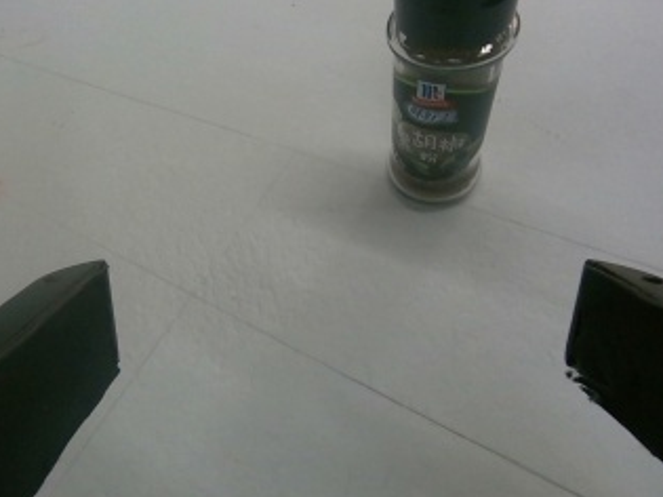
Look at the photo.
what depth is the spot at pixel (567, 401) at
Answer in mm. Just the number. 167
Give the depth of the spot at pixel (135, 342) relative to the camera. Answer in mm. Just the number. 192
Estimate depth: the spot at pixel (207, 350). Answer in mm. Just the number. 187
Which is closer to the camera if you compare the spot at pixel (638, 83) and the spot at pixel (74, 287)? spot at pixel (74, 287)
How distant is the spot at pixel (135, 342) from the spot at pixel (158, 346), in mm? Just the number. 11
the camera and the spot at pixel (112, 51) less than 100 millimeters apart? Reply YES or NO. NO.
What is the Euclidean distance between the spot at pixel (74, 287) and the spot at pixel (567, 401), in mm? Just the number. 163
